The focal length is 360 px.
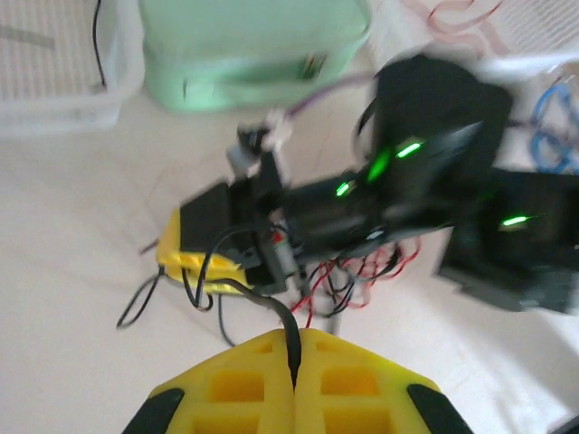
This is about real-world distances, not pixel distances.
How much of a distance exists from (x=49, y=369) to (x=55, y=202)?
153 millimetres

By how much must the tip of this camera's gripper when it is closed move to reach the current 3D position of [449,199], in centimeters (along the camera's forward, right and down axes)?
(10.3, 8.6, -4.4)

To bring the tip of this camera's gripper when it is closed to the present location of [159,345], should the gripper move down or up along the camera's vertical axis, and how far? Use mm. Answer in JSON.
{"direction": "down", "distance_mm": 87}

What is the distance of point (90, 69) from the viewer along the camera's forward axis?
384 mm

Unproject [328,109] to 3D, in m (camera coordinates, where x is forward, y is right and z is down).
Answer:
(0.461, 0.050, -0.138)

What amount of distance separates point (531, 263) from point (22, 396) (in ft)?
1.281

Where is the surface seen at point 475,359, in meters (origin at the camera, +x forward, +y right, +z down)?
(0.412, 0.216, 0.167)

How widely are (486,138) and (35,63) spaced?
0.432 meters

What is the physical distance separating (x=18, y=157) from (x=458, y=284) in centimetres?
40.7

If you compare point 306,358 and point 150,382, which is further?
point 150,382

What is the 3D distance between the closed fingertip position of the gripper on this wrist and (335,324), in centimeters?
30.3

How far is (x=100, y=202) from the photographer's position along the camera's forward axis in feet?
1.167

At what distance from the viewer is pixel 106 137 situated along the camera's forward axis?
1.231 feet

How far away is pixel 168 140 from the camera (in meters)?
0.393

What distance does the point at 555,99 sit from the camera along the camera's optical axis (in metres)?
0.579

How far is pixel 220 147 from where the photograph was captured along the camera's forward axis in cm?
40.6

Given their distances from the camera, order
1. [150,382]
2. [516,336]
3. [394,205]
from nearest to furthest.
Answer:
1. [394,205]
2. [150,382]
3. [516,336]

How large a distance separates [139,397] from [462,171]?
0.321 meters

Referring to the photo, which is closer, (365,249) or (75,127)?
(365,249)

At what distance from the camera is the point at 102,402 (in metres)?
0.308

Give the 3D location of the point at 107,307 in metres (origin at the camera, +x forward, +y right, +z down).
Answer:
(0.330, -0.171, 0.085)

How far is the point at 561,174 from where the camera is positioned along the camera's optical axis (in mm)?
208

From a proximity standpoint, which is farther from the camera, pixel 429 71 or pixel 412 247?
pixel 412 247

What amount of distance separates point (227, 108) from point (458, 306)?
0.364m

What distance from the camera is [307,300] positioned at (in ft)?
1.226

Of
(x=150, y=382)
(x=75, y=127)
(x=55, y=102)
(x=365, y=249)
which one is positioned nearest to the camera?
(x=365, y=249)

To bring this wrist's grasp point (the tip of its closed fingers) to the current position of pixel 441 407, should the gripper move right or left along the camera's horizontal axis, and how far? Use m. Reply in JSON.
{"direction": "right", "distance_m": 0.023}
